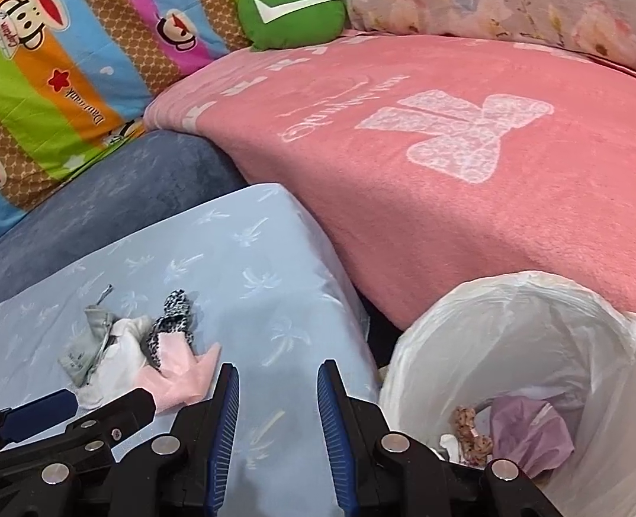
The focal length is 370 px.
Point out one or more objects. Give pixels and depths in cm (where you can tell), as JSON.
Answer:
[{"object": "white-lined waste bin", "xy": [630, 363]}, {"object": "lilac wad", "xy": [532, 432], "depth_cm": 29.9}]

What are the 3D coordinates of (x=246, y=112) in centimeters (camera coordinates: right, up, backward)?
(-12.9, 28.0, -65.1)

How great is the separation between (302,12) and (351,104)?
699 mm

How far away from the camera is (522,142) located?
386 mm

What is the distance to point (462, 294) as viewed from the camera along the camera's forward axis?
0.28 meters

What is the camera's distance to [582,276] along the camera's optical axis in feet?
0.83

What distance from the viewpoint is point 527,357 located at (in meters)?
0.32

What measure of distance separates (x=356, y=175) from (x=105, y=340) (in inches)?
13.46

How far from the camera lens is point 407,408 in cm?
25.3

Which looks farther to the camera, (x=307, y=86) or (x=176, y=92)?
(x=176, y=92)

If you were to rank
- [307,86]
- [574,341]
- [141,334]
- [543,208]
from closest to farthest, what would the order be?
[574,341] < [543,208] < [141,334] < [307,86]

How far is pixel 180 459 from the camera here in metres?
0.07

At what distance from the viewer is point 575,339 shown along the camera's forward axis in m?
0.28

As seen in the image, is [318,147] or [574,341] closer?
[574,341]

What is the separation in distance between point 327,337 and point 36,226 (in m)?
0.86

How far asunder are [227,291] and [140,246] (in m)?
0.20

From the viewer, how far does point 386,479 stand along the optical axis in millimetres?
71

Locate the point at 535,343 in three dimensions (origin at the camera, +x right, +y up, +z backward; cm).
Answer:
(21.7, -7.8, -31.0)
